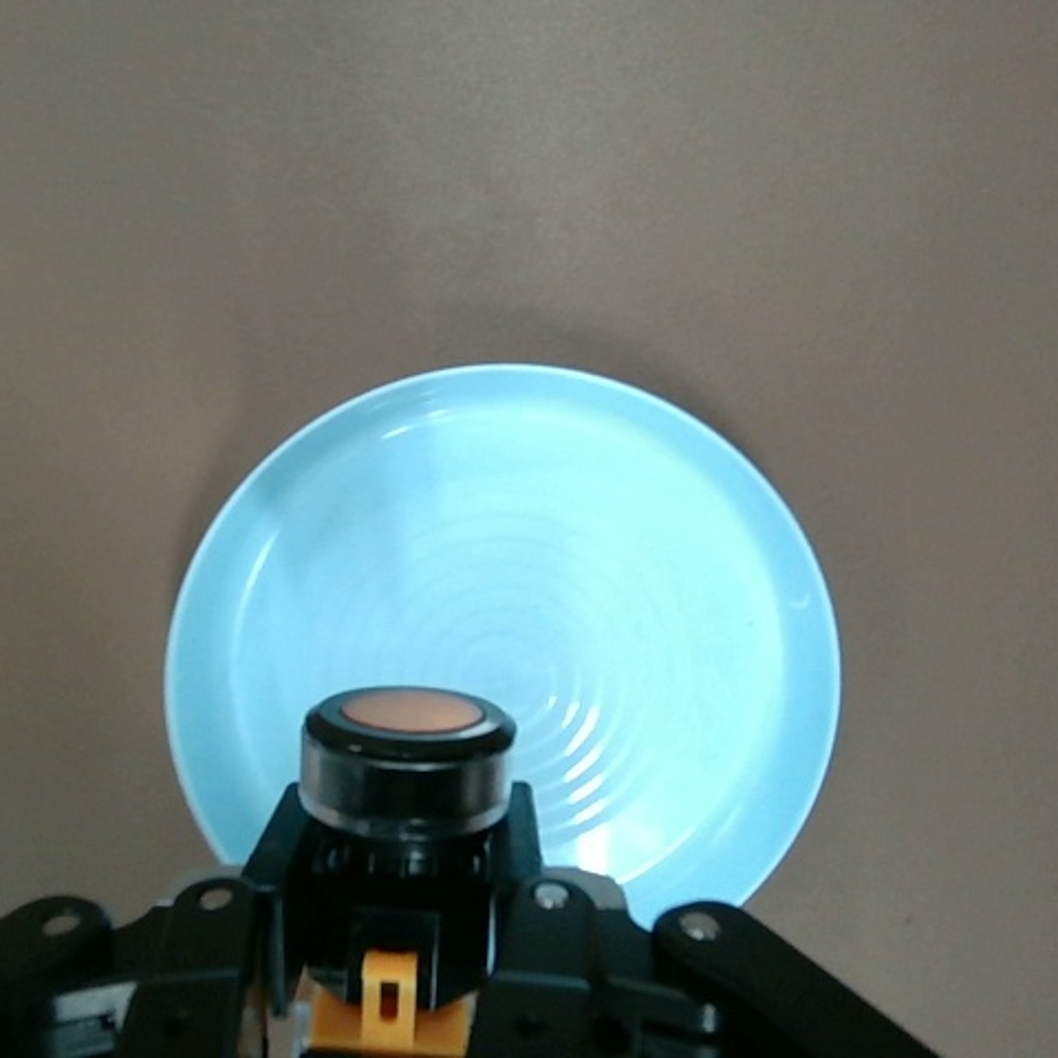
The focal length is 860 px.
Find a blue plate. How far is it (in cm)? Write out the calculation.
Location: (536, 541)
Opposite edges: (184, 583), (839, 680)
Size in pixels = sqrt((839 - 184)^2 + (680 - 583)^2) = 662 px
True size: about 18.1 cm
Distance from the camera = focal length * true size / size in pixels = 860 * 18.1 / 662 = 23.5 cm
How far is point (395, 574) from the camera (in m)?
0.241
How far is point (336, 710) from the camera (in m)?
0.151
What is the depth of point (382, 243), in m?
0.229
